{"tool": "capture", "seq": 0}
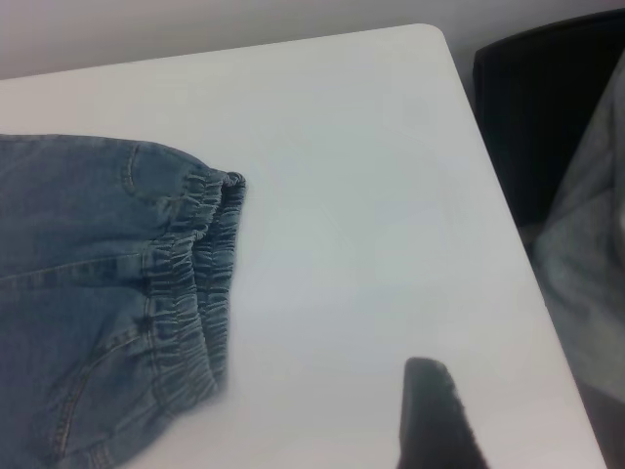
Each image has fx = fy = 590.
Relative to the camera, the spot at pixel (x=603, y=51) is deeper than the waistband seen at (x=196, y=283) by 287 mm.
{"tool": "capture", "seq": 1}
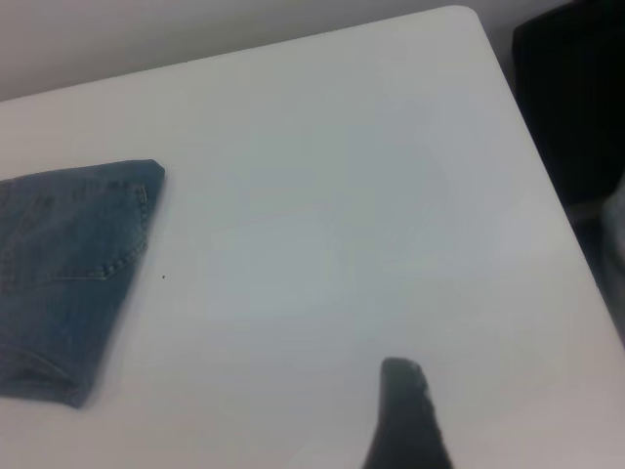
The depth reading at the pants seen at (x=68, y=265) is 557 mm.
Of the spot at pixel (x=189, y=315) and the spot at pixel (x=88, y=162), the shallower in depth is the spot at pixel (x=189, y=315).
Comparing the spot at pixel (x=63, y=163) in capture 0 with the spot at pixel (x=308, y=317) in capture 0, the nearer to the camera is the spot at pixel (x=308, y=317) in capture 0.
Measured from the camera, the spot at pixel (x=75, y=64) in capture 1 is 779 mm away.
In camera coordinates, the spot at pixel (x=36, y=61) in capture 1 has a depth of 767 mm.
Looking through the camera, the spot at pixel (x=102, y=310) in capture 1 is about 518 mm away.
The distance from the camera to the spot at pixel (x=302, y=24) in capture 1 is 769 mm.
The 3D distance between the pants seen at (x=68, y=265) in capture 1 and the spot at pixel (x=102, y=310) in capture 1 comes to 69 mm.
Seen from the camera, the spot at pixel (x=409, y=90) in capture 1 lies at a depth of 621 mm.
